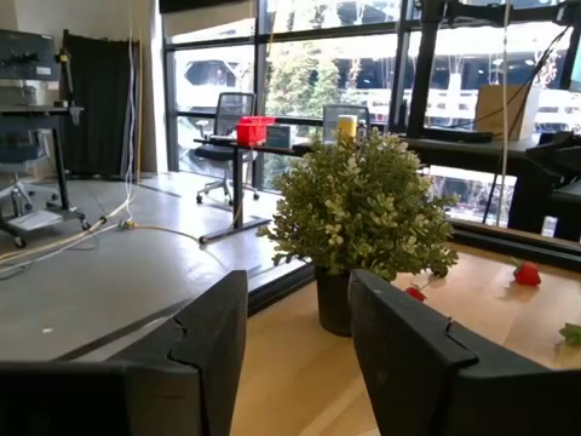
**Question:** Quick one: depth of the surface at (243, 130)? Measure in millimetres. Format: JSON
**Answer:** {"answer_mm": 2578}

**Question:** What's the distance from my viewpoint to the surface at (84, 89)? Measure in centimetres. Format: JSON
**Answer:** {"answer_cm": 361.5}

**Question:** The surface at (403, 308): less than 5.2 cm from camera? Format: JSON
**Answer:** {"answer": false}

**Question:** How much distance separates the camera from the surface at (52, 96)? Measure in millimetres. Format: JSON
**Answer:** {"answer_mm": 2862}

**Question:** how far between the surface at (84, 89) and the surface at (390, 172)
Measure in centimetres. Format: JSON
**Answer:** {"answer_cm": 402.8}

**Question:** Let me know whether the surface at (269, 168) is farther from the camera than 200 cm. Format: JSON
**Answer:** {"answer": true}

